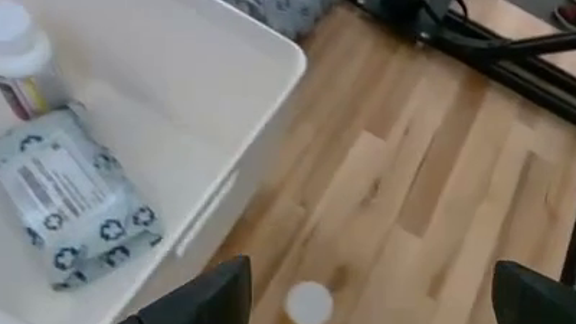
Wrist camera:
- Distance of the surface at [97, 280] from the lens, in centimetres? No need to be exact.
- I'd estimate 49cm.
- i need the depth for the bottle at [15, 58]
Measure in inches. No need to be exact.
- The depth is 19in.
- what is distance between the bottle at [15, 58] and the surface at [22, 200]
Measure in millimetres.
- Close to 137mm.
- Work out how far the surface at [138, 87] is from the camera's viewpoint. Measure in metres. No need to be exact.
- Depth: 0.57m.
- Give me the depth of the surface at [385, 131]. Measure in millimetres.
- About 633mm.
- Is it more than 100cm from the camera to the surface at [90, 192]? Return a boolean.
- False
